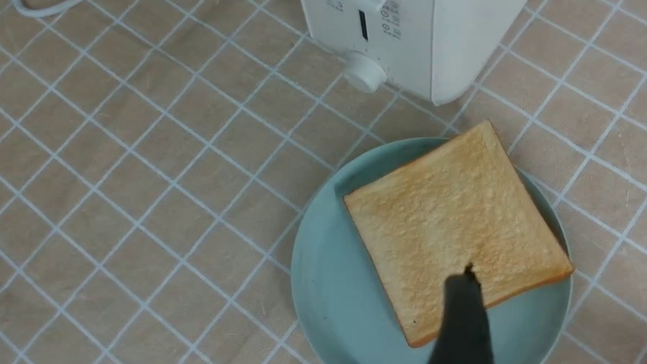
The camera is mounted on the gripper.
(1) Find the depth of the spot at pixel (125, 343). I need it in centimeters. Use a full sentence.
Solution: The depth of the spot at pixel (125, 343) is 48.3 centimeters.
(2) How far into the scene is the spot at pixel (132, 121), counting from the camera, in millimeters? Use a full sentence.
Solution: Seen from the camera, the spot at pixel (132, 121) lies at a depth of 551 millimeters.
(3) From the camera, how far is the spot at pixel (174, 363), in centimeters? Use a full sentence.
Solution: The spot at pixel (174, 363) lies at roughly 47.1 centimeters from the camera.
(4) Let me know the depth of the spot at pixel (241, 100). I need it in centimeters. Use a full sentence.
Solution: The distance between the lens and the spot at pixel (241, 100) is 53.9 centimeters.
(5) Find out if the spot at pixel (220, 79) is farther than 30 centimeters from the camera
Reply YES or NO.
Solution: YES
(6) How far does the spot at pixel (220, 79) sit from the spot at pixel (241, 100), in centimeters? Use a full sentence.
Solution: The spot at pixel (241, 100) and the spot at pixel (220, 79) sit about 2.8 centimeters from each other.
